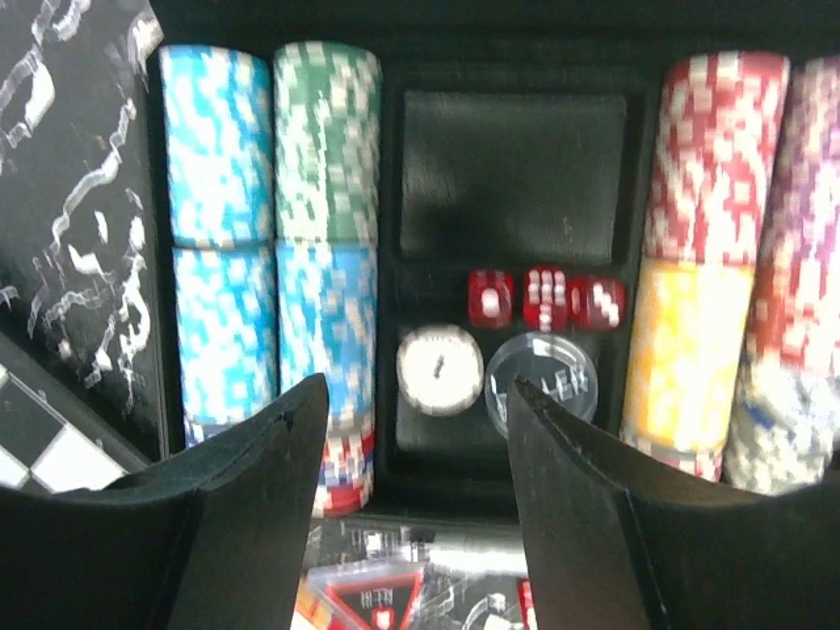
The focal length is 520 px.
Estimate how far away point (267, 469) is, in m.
0.089
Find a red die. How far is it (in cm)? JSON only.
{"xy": [491, 288], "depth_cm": 20.8}
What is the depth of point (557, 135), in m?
0.211
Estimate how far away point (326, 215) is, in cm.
18.8
